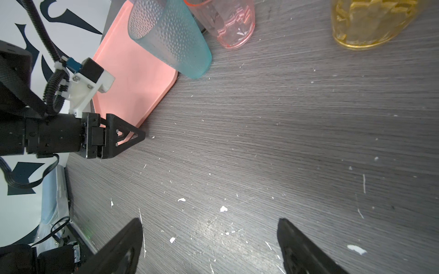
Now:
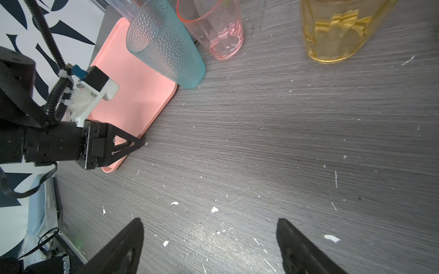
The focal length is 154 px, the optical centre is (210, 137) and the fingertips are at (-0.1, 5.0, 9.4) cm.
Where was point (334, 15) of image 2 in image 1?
out of view
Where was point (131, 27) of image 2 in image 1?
[133, 12]
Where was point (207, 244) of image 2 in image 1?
[216, 244]
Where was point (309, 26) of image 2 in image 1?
[343, 3]
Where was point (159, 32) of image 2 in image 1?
[162, 16]
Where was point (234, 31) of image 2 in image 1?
[243, 17]
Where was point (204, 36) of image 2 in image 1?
[209, 22]
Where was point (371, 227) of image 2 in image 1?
[405, 241]
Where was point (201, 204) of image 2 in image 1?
[209, 202]
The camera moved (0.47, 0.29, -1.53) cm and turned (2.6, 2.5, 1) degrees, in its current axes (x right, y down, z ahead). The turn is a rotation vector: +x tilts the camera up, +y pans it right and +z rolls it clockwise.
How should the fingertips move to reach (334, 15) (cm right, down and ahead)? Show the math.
Same point in image 1: out of view, so can't triangulate
Estimated depth ≈ 12.9 cm
Right of the camera ≈ 10.5 cm
Down from the camera ≈ -9.7 cm
From the fingertips = (right, down, depth) - fingertips = (10.5, -9.7, 12.9) - (-0.1, 5.0, 9.4) = (10.6, -14.7, 3.5) cm
Between the fingers? no
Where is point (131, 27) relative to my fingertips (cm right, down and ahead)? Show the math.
Same point in image 1: (133, 12)
Lens distortion: small
With the camera's turn undone = (133, 12) rotated by (-2.6, -2.5, -1) degrees = (125, 22)
Shift in x = 125 - 131 = -6 px, too small to triangulate
Estimated depth ≈ 21.1 cm
Right of the camera ≈ -10.7 cm
Down from the camera ≈ -14.3 cm
From the fingertips = (right, down, depth) - fingertips = (-10.7, -14.3, 21.1) - (-0.1, 5.0, 9.4) = (-10.6, -19.3, 11.7) cm
Between the fingers? no
